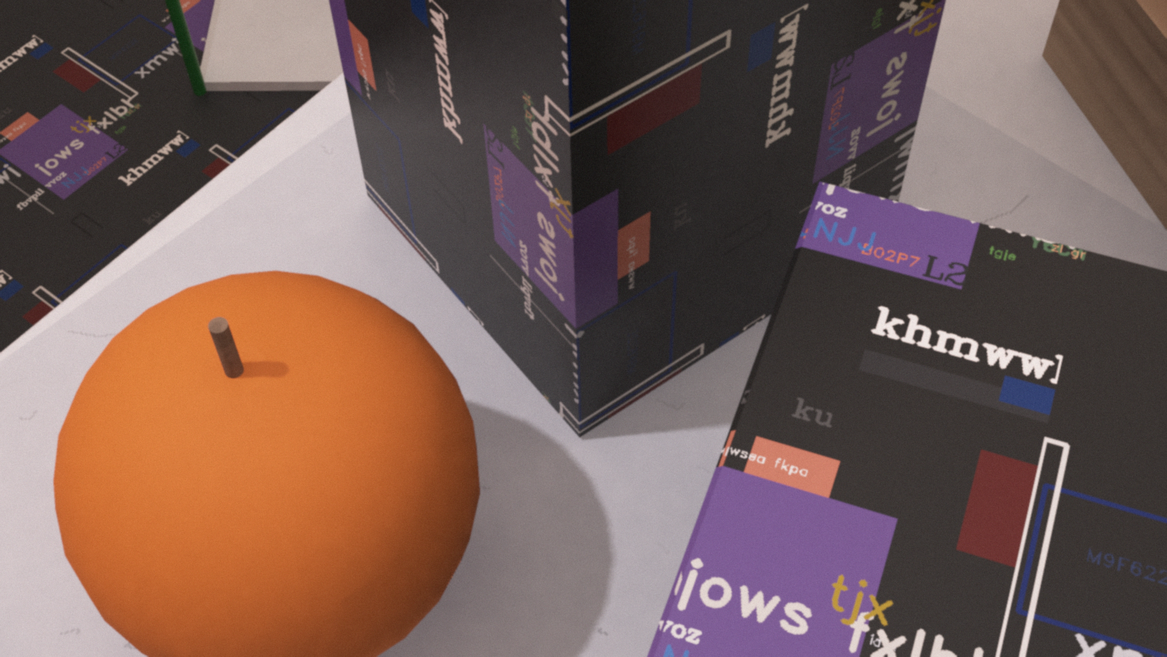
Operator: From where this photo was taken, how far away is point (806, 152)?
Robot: 23.8 centimetres
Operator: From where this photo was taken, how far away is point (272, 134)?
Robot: 29.8 centimetres
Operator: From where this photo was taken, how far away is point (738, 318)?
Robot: 26.3 centimetres
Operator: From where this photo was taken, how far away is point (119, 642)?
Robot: 23.6 centimetres
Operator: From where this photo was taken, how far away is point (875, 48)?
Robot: 22.9 centimetres
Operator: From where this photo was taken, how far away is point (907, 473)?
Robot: 17.5 centimetres
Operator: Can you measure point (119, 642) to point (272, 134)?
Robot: 10.7 centimetres
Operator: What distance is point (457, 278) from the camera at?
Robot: 26.7 centimetres
